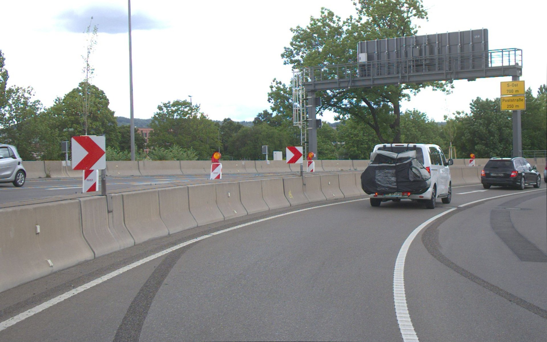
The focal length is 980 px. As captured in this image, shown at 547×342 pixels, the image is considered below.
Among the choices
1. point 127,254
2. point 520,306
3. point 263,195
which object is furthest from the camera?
point 263,195

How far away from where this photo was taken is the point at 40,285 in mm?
10967

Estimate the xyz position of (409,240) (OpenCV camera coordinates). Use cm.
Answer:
(256, 134, 1818)

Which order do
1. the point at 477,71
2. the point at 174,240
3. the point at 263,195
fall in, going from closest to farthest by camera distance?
the point at 174,240 < the point at 263,195 < the point at 477,71

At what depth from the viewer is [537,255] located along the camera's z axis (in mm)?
16029

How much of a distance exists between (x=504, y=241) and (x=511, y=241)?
13cm

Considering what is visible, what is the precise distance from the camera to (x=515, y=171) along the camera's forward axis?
4167 cm

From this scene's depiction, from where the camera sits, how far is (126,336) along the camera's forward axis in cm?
818

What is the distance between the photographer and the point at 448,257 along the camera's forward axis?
50.0ft

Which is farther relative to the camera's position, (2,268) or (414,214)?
(414,214)

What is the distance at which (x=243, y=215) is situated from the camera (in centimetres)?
2229

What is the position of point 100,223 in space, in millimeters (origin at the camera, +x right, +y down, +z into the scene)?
(-2505, 819, 14281)

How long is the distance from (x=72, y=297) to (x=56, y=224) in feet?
7.09

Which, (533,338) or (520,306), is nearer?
(533,338)

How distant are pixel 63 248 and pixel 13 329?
3960 millimetres

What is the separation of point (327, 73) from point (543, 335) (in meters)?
66.2

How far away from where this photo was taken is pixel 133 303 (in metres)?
9.88

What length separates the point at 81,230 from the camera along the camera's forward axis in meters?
13.2

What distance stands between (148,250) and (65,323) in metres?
6.31

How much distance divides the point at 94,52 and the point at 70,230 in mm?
36493

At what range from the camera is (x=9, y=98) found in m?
43.1

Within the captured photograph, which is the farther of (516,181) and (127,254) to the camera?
(516,181)

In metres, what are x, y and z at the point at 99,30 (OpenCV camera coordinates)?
(-8.52, -6.71, 48.19)
